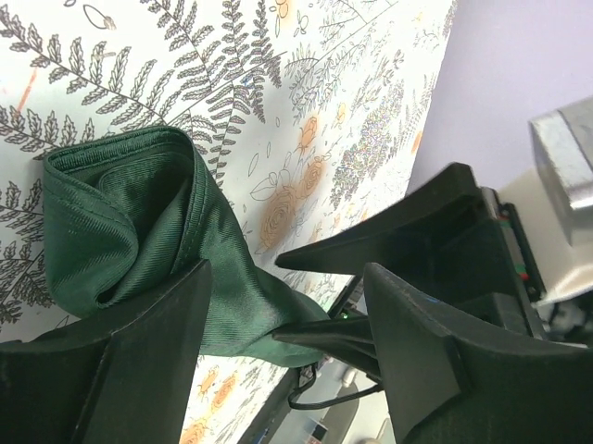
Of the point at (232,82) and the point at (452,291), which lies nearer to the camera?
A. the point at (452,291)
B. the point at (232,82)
B. the point at (232,82)
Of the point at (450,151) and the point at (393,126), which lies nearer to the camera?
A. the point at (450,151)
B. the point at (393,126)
B. the point at (393,126)
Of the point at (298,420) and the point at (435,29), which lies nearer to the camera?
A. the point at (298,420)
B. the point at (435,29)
B. the point at (435,29)
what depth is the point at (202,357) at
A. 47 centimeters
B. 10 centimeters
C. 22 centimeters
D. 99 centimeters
C. 22 centimeters
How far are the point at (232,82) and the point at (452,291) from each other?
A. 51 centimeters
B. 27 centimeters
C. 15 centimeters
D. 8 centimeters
C. 15 centimeters
